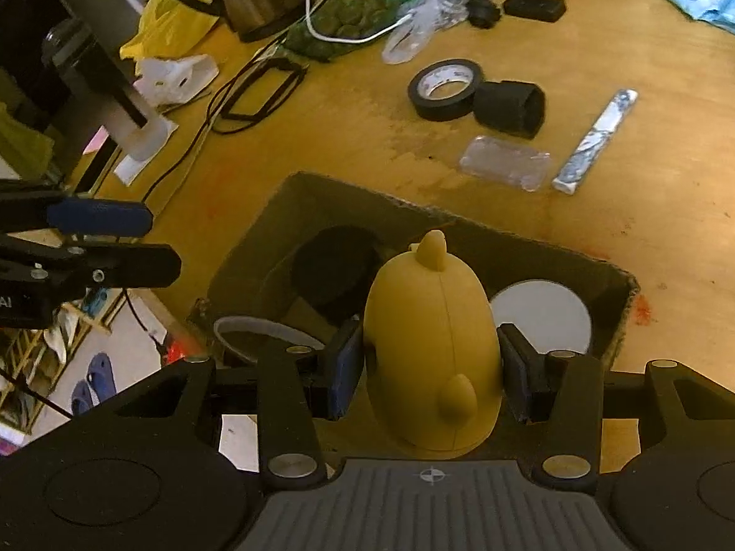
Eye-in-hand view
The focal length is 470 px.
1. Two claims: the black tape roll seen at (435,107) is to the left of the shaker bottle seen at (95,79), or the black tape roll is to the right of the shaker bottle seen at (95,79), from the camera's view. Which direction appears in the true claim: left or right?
Right.
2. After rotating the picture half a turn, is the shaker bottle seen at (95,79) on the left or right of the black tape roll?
Right.
